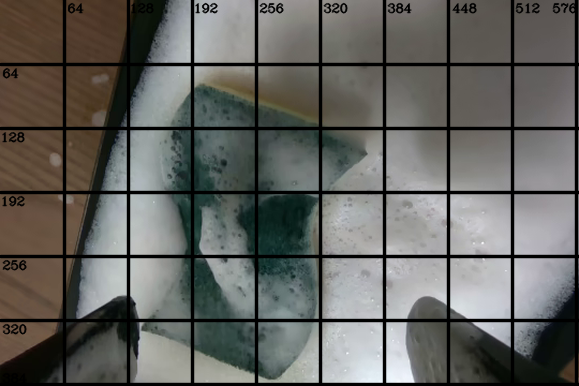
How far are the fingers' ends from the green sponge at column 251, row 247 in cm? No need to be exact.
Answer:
approximately 5 cm
